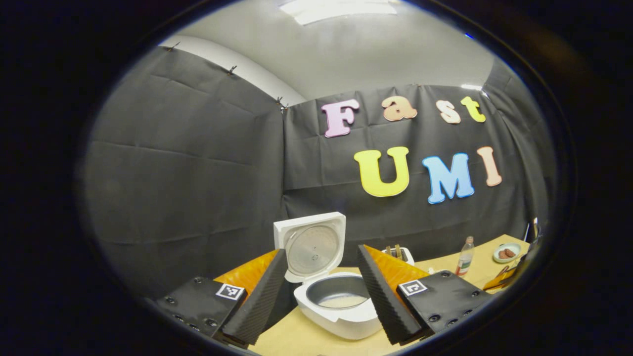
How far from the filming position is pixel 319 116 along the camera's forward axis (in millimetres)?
1194

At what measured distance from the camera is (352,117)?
107.2 cm

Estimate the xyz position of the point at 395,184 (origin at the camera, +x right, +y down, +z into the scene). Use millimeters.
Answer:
(465, 34, 853)

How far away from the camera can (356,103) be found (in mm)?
1079

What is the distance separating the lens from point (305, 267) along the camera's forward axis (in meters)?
0.46

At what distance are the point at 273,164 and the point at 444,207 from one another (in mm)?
1194

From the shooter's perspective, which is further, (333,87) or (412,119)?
(333,87)

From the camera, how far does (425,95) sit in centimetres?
84.8

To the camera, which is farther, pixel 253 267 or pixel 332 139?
pixel 332 139

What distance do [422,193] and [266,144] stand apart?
3.635 feet

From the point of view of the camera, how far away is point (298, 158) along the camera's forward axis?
116.1cm

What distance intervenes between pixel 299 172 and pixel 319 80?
8.017ft

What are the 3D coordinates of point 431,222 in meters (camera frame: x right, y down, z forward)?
(0.676, 0.289, 0.719)

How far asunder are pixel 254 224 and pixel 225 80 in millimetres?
1116

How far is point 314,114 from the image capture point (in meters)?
1.22

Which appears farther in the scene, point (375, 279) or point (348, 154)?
point (348, 154)

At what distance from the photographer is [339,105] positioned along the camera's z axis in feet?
3.77
